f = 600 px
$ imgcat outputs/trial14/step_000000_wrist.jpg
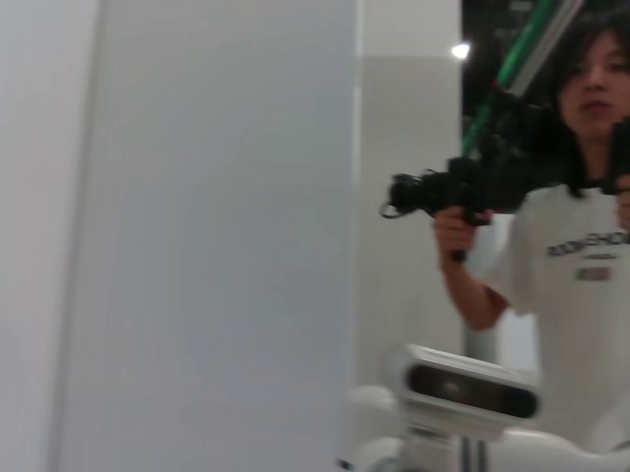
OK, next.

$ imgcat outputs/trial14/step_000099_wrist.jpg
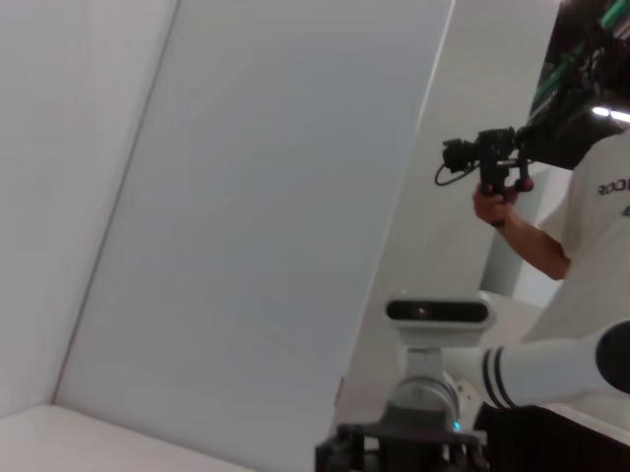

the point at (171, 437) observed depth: 32.9 inches
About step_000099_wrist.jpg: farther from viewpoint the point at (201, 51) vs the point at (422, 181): the point at (422, 181)
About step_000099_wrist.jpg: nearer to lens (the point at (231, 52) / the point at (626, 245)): the point at (231, 52)
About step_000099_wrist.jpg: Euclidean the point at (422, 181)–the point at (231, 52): 32.0 inches
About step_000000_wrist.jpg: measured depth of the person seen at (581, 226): 41.1 inches
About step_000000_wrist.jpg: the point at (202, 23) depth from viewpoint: 34.1 inches
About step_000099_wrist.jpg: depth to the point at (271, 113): 33.4 inches
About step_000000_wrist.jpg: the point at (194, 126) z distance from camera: 33.0 inches
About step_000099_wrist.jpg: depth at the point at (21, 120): 24.2 inches
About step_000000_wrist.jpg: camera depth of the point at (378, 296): 65.8 inches
